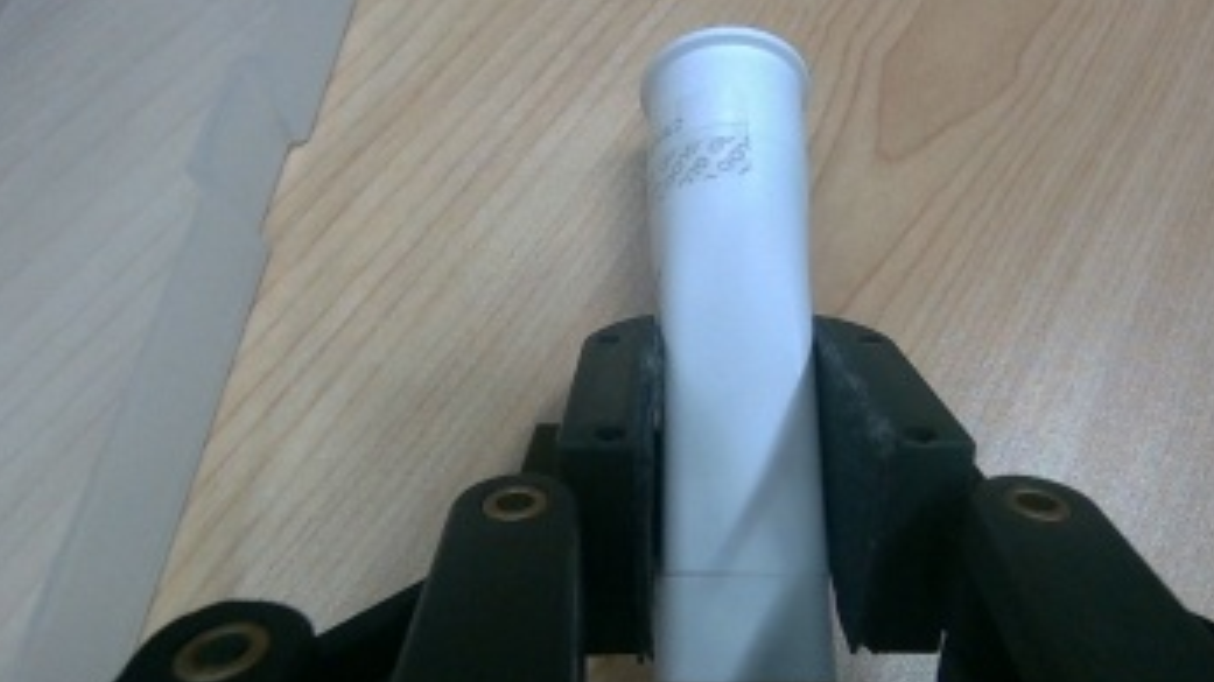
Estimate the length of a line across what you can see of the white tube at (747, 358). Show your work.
Real size ≈ 1.7 cm
Opposite edges: (668, 362), (811, 355)
Size in the image = √((811 − 668)² + (362 − 355)²) = 143 px
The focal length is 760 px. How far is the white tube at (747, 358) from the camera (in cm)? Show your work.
Distance = focal length × real size ÷ size in the image = 760 × 1.7 ÷ 143 = 9.0 cm
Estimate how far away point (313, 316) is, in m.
0.120
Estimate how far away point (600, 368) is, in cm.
8.8
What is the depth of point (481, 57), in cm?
14.3
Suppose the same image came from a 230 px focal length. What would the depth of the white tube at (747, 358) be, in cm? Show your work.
Distance = focal length × real size ÷ size in the image = 230 × 1.7 ÷ 143 = 2.7 cm
